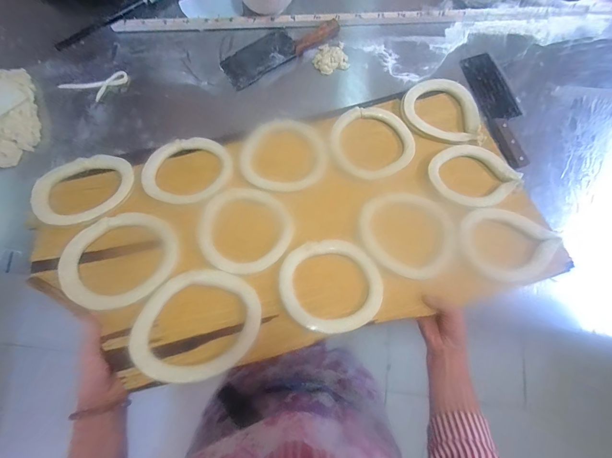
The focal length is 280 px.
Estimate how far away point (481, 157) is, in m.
0.541
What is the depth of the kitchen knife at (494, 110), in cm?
62.0
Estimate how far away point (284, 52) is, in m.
0.636
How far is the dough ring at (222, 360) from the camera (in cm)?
40.9
